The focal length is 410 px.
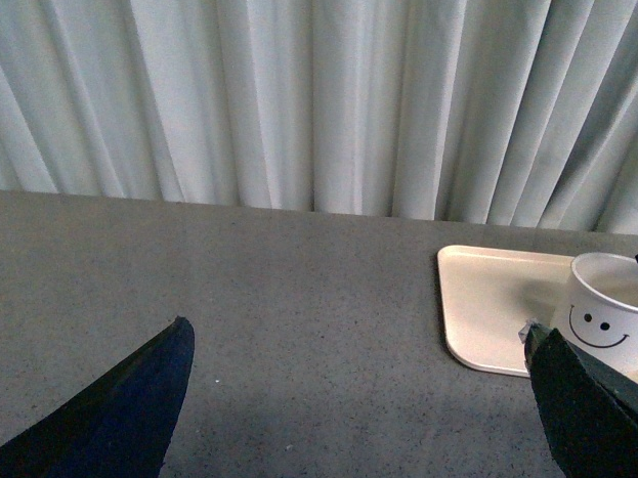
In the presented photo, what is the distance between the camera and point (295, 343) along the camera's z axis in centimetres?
41.8

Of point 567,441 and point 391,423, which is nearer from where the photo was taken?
point 567,441

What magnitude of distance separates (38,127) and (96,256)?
279 millimetres

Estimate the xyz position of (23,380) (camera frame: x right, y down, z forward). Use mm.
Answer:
(-274, 131, 372)

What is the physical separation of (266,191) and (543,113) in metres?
0.41

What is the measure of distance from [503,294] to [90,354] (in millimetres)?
463

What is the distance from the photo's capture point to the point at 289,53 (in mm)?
579

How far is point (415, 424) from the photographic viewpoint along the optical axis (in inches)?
13.33

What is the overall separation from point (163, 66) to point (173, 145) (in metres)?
0.12

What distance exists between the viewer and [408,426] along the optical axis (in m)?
0.34

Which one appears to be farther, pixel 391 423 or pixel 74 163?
pixel 74 163

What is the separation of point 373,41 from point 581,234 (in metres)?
0.43

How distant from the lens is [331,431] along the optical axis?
13.08 inches

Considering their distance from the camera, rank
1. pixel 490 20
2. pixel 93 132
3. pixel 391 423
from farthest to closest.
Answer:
pixel 93 132, pixel 490 20, pixel 391 423

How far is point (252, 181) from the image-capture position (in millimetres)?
667

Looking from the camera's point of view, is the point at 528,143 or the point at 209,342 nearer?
the point at 209,342

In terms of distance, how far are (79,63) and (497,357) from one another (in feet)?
2.17

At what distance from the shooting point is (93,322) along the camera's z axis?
443 mm

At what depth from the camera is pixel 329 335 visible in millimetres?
429

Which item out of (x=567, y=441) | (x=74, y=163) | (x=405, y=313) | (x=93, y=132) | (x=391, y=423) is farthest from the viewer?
(x=74, y=163)

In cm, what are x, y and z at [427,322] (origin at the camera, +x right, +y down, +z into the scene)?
(12.0, 9.3, 44.9)

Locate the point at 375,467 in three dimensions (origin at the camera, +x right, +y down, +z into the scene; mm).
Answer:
(43, 175, 308)

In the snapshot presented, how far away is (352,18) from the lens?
513 millimetres
